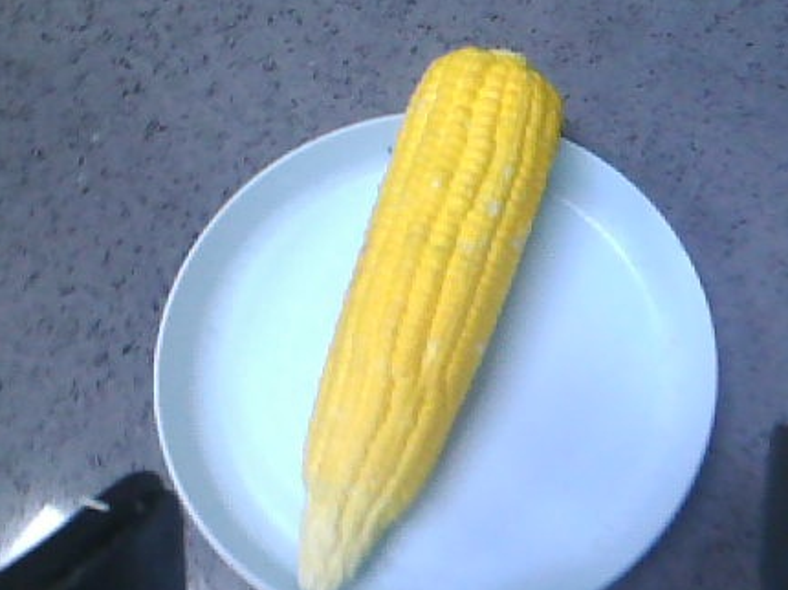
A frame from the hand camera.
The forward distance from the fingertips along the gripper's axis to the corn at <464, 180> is 17.0 centimeters.
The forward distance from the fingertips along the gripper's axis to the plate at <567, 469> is 16.1 centimeters.
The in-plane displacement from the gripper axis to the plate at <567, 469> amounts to 3.1 centimeters to the right and 9.2 centimeters down.
